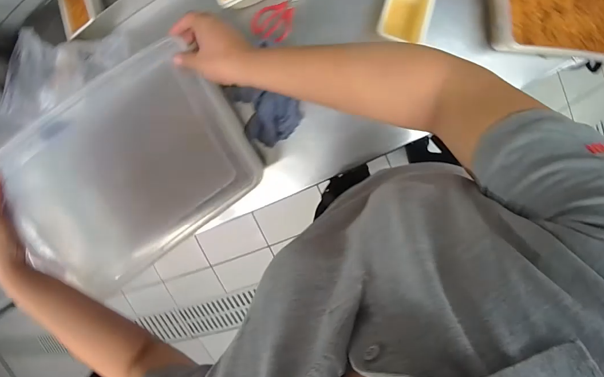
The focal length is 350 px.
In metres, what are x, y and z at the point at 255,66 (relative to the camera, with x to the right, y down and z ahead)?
(-0.050, -0.128, 0.355)

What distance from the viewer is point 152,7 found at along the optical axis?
2.096ft

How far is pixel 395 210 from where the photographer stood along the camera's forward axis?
0.261 metres

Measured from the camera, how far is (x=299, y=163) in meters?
0.654

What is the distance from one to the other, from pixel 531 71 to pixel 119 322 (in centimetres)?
83.1

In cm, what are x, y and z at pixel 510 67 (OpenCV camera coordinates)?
(40.4, -22.2, 56.6)

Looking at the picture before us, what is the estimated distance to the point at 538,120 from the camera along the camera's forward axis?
201mm

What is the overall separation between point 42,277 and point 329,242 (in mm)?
371

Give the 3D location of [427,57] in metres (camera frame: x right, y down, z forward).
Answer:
(0.116, -0.118, 0.293)

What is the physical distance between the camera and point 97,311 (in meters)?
0.391

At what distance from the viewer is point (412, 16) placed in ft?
1.817

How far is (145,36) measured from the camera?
67.2 cm

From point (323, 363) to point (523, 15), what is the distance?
66.9cm

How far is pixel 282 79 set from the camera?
1.142ft

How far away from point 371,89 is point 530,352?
25.9 centimetres

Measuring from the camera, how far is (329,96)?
1.097 feet
